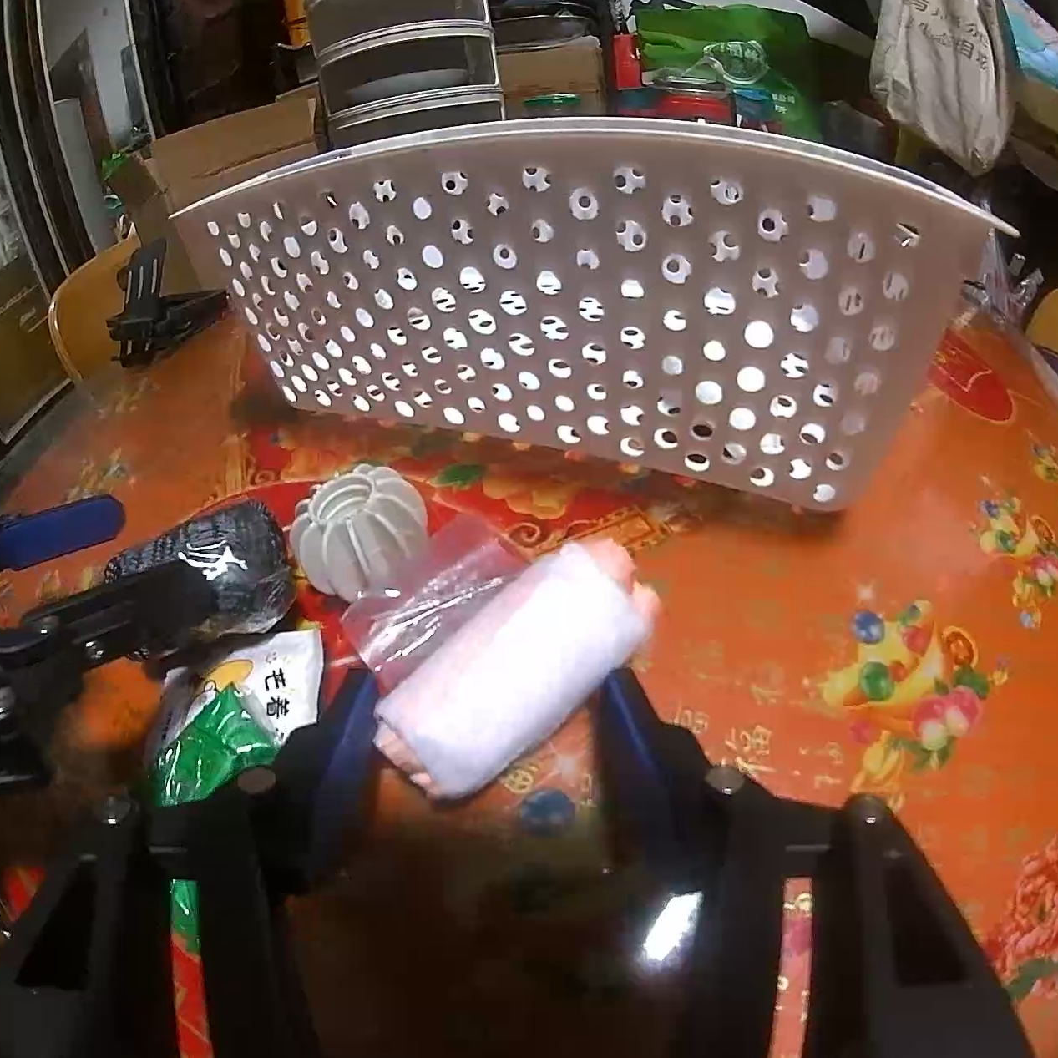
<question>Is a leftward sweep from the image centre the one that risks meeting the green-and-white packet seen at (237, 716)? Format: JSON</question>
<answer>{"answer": "yes"}</answer>
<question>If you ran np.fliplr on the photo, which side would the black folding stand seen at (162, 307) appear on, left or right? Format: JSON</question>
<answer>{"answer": "right"}</answer>
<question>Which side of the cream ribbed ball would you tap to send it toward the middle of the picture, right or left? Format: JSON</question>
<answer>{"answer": "left"}</answer>
